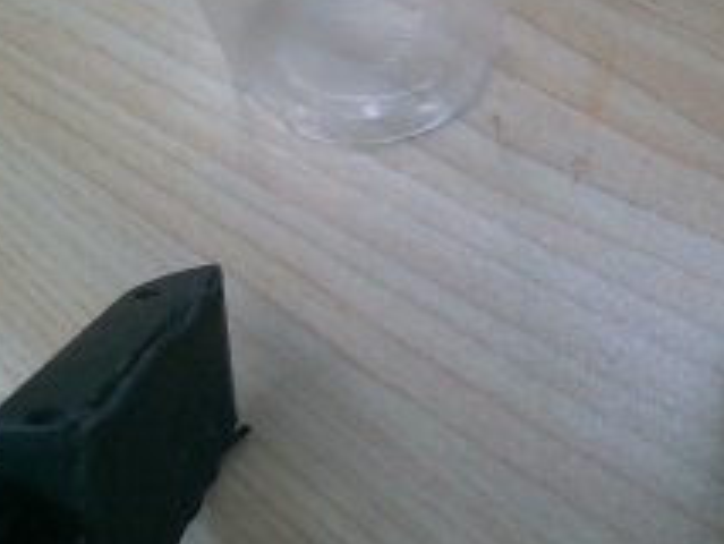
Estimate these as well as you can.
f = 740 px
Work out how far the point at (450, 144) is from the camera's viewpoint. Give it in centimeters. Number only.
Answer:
12.3
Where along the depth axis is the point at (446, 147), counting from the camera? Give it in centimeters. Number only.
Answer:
12.3
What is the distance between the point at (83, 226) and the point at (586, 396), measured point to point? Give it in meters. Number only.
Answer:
0.082
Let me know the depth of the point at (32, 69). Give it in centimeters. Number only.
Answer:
14.0
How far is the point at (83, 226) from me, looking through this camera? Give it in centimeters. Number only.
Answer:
12.3
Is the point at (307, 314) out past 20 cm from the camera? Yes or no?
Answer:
no
